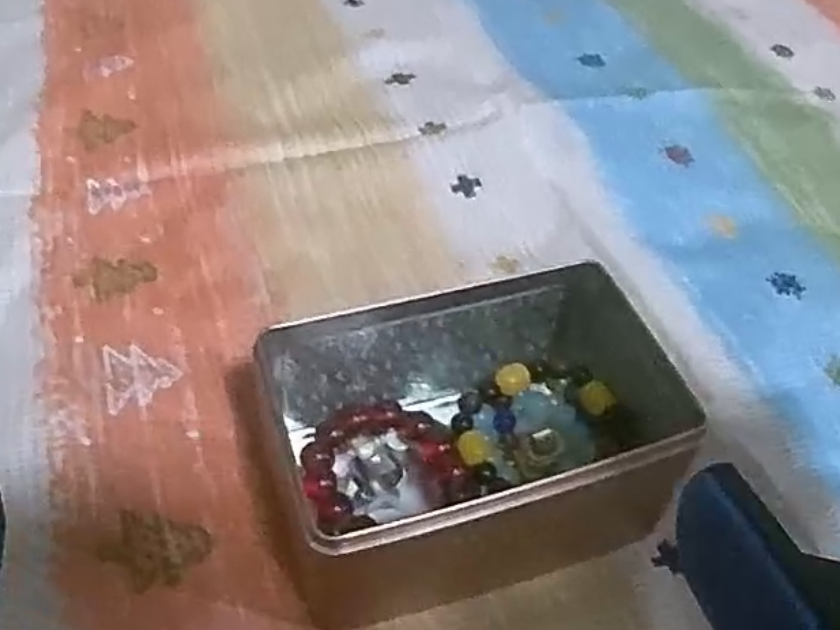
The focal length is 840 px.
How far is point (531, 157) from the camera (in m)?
0.471
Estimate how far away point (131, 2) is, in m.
0.609
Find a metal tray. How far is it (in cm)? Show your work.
Pixel: (418, 350)
Edge pixels: (452, 290), (519, 581)
Span in the image = √((519 − 452)² + (581 − 290)²) = 299 px
Physical span ≈ 11.1 cm
Distance from the camera = focal length × physical span ÷ span in the image = 840 × 11.1 ÷ 299 = 31.2 cm
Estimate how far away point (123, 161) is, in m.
0.466
